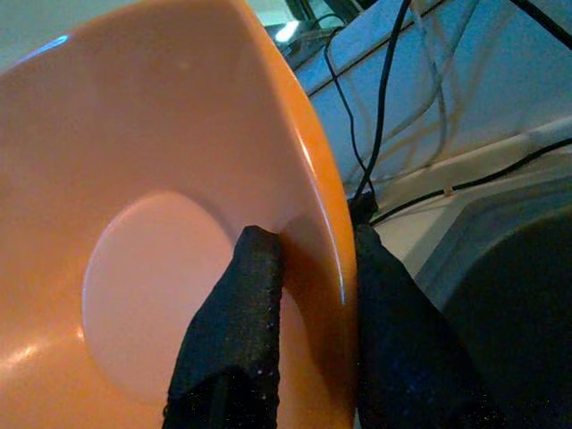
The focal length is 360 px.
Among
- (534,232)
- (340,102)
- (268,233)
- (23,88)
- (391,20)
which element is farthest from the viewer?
(340,102)

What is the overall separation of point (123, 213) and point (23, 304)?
69mm

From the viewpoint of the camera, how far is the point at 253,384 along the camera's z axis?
0.056 metres

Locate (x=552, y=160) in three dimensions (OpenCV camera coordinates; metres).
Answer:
(0.274, -0.052, 0.362)

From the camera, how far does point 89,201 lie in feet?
0.572

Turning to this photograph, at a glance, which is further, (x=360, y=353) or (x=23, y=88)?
(x=23, y=88)

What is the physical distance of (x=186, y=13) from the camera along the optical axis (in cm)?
10.1

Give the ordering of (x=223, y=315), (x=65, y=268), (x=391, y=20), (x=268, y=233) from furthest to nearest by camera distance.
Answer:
(x=391, y=20) > (x=65, y=268) > (x=268, y=233) > (x=223, y=315)

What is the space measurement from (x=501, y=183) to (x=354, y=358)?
0.390 metres

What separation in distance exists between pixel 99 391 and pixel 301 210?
15.2 centimetres

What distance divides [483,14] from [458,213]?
199 mm

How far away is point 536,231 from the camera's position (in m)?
0.297

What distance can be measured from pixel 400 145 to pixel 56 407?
44.9 cm

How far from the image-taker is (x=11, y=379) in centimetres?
16.7

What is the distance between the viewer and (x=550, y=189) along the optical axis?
0.324 metres

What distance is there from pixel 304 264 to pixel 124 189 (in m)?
0.119

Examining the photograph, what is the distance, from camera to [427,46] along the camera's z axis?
1.286 feet

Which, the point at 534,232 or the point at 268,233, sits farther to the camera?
the point at 534,232

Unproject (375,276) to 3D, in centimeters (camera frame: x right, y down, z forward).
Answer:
(1.8, 1.3, 7.1)

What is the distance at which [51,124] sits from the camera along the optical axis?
154 millimetres

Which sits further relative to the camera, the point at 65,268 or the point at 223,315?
the point at 65,268

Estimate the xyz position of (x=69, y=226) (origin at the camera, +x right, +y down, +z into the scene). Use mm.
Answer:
(-109, 8, 178)

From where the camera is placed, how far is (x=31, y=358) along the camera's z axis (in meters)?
0.173
